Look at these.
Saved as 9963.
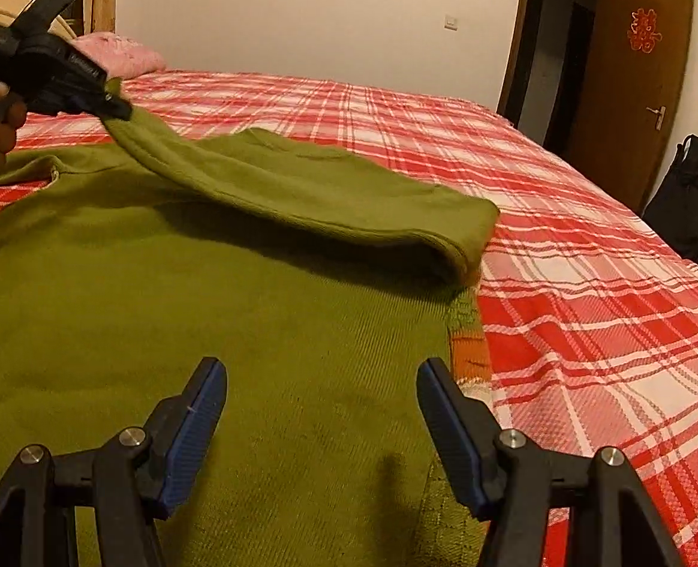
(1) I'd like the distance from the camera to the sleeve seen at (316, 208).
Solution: Roughly 0.251 m.
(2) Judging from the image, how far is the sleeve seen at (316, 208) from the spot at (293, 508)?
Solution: Roughly 0.191 m.
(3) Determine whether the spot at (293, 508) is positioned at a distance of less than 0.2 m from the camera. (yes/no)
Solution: Yes.
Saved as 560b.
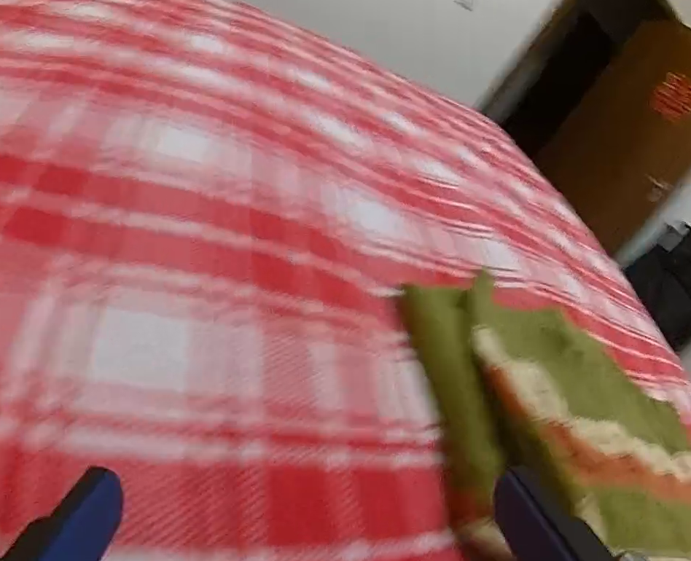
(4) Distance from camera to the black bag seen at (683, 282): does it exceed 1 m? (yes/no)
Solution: Yes.
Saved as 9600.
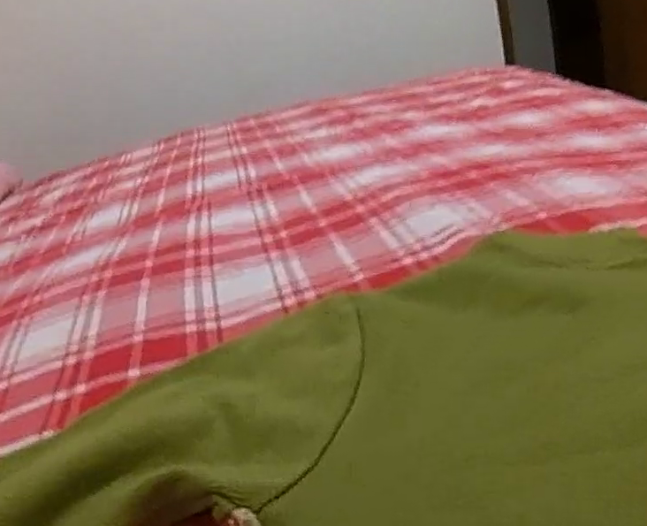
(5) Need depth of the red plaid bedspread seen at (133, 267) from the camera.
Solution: Roughly 0.475 m.
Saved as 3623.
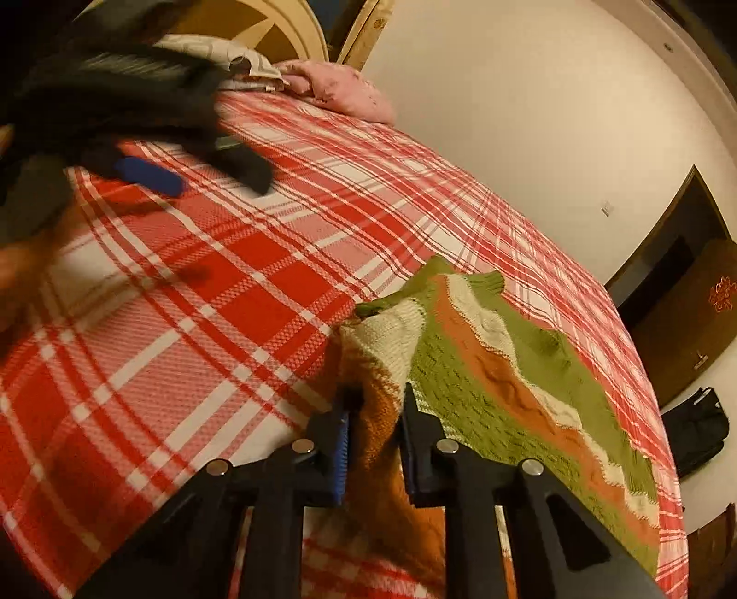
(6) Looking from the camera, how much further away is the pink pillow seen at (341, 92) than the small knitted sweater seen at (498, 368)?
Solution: Roughly 0.592 m.
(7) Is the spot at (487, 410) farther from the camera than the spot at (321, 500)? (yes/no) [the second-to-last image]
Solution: Yes.
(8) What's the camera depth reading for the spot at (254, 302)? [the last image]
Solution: Roughly 0.134 m.
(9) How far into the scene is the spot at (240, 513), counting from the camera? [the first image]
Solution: Roughly 0.108 m.
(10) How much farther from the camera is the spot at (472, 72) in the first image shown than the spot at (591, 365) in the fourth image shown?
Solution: 1.693 m.
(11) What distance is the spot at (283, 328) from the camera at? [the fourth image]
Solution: Roughly 0.133 m.
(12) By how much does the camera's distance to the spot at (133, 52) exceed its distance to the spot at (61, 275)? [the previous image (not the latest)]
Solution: Roughly 1.289 m.
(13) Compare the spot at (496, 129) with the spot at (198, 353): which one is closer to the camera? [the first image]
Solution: The spot at (198, 353).
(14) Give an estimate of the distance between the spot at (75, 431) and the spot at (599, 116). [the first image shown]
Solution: Roughly 3.000 m.
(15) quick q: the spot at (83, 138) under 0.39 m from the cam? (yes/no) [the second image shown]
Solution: Yes.
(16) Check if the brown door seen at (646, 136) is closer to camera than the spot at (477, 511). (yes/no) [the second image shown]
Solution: No.
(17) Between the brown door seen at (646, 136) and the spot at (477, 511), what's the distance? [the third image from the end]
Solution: Roughly 2.837 m.
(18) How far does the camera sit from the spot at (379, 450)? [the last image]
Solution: Roughly 0.091 m.
